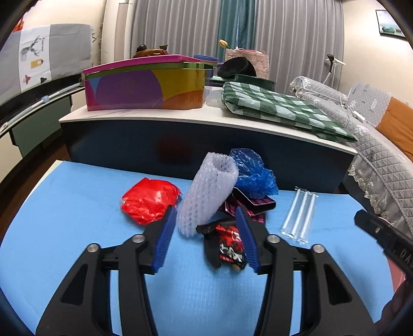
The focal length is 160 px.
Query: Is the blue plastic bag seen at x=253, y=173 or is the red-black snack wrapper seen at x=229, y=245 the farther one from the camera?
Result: blue plastic bag
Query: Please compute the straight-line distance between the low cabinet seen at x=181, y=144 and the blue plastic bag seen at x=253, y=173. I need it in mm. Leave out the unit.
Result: 106
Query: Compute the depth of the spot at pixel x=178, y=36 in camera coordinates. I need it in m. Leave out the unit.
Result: 1.437
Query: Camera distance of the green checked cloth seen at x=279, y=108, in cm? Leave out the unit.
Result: 20.4
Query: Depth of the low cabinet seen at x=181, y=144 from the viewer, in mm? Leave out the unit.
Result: 222
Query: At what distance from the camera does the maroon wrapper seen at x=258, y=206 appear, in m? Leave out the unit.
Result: 0.184
